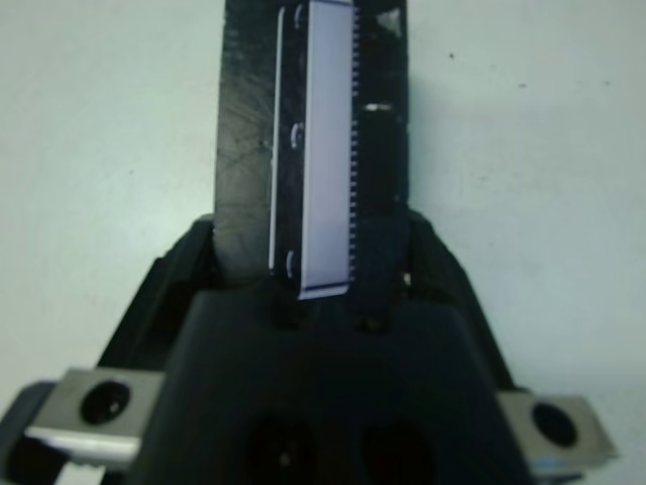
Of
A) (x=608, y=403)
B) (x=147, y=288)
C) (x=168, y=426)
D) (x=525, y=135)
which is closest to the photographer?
(x=168, y=426)

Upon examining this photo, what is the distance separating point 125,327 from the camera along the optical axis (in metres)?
0.066

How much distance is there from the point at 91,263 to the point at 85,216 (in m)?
0.021

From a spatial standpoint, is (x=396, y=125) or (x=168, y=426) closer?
(x=168, y=426)

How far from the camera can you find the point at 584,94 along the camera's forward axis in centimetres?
12.0

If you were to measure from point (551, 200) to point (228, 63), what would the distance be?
125mm

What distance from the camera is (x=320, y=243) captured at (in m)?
0.085

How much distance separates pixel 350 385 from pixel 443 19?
6.27 inches

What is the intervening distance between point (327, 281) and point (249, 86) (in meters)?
0.063

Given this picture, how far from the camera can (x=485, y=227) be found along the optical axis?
4.39 inches

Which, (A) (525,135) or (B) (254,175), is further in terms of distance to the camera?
(A) (525,135)

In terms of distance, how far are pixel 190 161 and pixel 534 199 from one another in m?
0.138

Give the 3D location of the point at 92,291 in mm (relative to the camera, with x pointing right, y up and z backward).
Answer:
(-85, -19, -118)

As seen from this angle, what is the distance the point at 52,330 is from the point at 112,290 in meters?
0.029

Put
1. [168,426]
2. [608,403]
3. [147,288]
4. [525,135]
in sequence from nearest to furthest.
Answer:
[168,426] → [147,288] → [608,403] → [525,135]

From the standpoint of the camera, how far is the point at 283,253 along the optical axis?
85 mm

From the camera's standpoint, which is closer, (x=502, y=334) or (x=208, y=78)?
(x=502, y=334)

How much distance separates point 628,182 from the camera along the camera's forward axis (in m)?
0.111

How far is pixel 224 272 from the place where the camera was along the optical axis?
8.6cm

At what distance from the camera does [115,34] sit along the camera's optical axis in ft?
0.472

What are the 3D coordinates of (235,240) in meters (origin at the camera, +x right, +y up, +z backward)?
(-0.020, 0.001, -0.087)

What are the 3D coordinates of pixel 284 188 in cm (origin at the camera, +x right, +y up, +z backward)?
(-0.6, 1.6, -8.7)

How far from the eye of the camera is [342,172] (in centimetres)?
8.8
